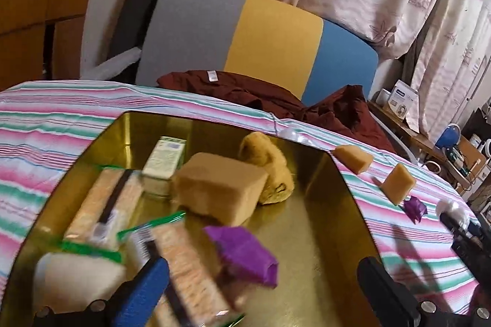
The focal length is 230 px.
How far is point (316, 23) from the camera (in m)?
0.823
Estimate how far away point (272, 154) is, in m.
0.238
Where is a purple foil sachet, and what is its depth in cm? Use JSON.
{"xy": [241, 250], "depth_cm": 15.8}
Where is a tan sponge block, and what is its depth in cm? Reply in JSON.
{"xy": [223, 187], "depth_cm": 19.3}
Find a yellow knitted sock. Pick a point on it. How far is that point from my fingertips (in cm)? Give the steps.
Where the fingertips would meet: at (261, 250), depth ≈ 13.1 cm
Yellow knitted sock: at (267, 162), depth ≈ 23.5 cm
Ahead = object depth − fingertip depth = 23.5 − 13.1 = 10.4 cm
Right of the fingertips ≈ 0.6 cm
Down from the fingertips ≈ -6.4 cm
Straight-line distance = √(ahead² + right² + down²) = √(10.4² + 0.6² + (-6.4)²) = 12.2 cm
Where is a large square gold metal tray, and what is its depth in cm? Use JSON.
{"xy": [300, 320], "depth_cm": 17.0}
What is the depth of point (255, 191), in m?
0.212
